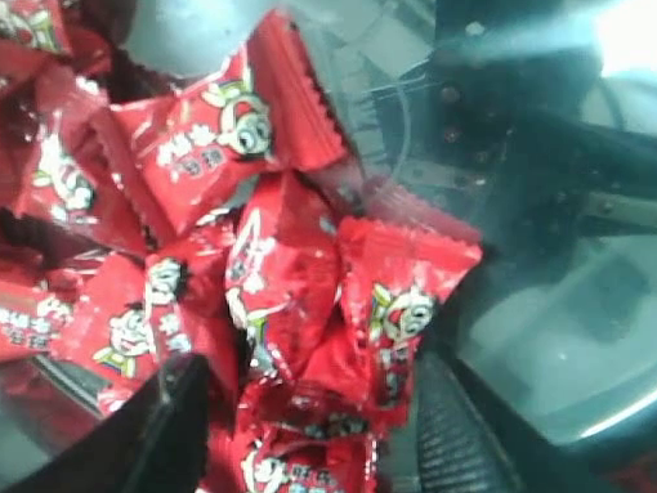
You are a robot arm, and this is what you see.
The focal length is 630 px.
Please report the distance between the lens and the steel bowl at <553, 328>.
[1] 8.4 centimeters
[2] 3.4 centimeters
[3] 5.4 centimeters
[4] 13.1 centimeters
[4] 13.1 centimeters
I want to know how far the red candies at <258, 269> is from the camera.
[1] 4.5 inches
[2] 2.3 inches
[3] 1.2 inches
[1] 4.5 inches
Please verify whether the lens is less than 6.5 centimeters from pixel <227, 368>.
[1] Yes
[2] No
[2] No
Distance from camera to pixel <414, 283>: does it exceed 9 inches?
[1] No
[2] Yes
[1] No
